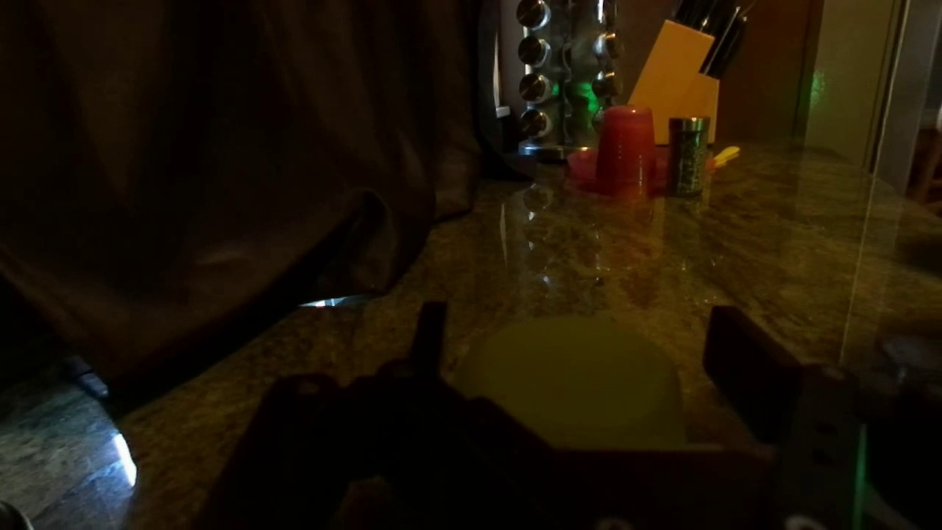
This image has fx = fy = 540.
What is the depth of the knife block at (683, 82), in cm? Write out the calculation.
Physical size ~ 13.8 cm
Edge pixels: (638, 81), (718, 84)
Size in the image = sqrt((718 - 638)**2 + (84 - 81)**2) = 80 px
Distance from the camera = focal length * physical size / size in the image = 540 * 13.8 / 80 = 93.2 cm
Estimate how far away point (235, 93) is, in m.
0.447
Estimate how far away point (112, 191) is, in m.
0.336
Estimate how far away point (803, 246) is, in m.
0.455
